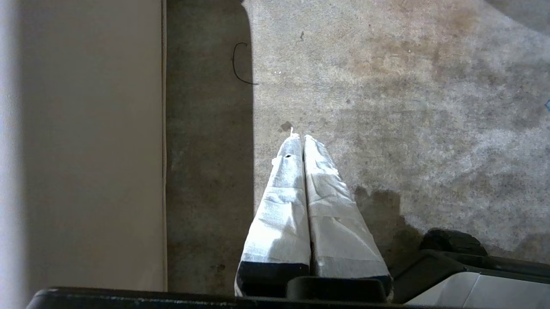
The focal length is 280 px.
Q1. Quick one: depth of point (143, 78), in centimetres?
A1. about 33.5 cm

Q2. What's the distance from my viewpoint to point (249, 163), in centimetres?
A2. about 58.5 cm

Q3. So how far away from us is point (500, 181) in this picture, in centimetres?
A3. about 57.8 cm

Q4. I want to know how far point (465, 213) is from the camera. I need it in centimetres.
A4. about 58.1 cm

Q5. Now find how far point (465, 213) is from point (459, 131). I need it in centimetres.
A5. about 17.3 cm

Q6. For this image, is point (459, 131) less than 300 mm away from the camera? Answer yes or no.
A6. no

